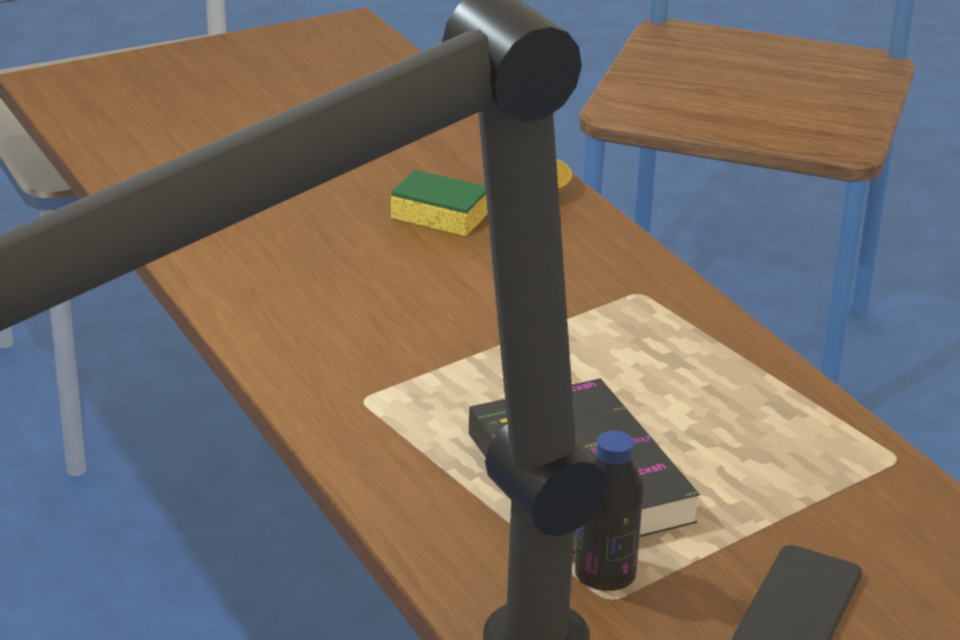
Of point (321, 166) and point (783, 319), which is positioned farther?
point (783, 319)

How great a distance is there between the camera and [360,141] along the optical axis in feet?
3.962

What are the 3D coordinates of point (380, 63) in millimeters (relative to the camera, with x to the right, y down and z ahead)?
(-130, -336, 2580)

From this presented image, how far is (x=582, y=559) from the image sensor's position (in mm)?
1663

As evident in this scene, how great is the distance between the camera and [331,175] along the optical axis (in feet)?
3.968

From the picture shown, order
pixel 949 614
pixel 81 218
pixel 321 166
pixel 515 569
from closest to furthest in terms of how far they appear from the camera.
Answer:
pixel 81 218 < pixel 321 166 < pixel 515 569 < pixel 949 614

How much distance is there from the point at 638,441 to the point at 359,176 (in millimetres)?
642

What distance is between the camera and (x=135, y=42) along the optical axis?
13.634 feet

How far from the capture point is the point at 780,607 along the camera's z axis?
5.392 ft

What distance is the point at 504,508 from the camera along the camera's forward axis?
1762 millimetres

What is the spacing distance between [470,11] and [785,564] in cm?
64.0

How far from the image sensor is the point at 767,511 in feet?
5.802

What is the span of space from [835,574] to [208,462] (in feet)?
4.542

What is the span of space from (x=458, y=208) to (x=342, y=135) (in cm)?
97.5

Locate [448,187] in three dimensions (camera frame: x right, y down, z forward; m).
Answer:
(-0.035, -0.149, 2.211)

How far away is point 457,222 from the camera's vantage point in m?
2.182

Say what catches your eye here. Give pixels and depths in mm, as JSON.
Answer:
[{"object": "bottle", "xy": [614, 520], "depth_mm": 1628}]

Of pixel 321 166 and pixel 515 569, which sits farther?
pixel 515 569
